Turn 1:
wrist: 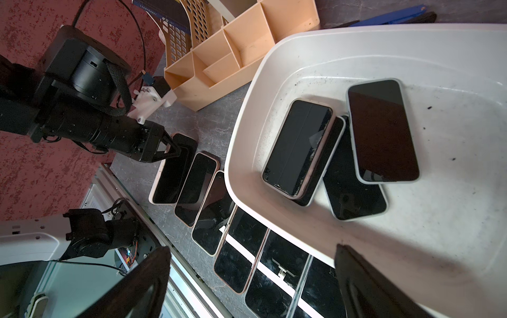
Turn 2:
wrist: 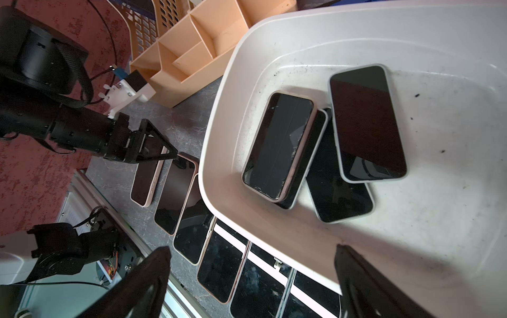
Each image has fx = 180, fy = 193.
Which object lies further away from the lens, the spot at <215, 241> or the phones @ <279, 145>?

The spot at <215, 241>.

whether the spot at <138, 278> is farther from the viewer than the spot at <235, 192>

No.

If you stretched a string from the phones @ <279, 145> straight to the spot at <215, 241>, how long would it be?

7.8 inches.

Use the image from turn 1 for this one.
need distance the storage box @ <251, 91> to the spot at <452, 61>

10.7 inches.

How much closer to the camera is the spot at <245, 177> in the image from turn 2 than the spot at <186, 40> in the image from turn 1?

8.1 inches.

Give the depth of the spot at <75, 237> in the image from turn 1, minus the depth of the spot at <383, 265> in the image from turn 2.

4.9 inches.

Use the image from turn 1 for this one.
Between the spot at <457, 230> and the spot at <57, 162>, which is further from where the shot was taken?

The spot at <57, 162>.

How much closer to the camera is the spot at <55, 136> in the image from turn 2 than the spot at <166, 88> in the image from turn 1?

4.1 inches.

